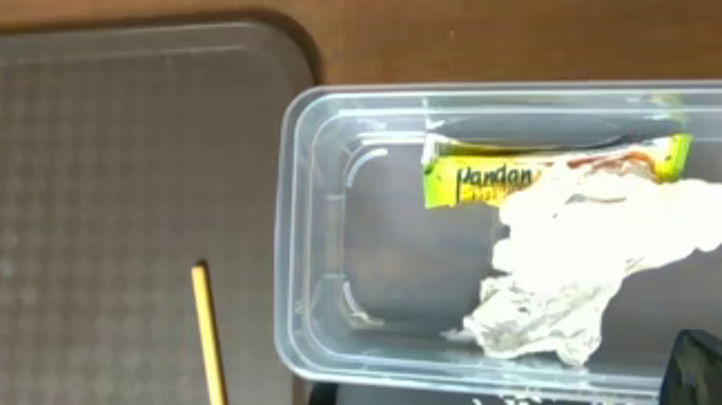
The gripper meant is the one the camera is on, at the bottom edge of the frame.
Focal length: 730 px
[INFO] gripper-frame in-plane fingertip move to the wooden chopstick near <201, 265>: Left: 6 centimeters, then down: 19 centimeters
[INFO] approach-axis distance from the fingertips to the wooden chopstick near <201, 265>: 29 centimeters
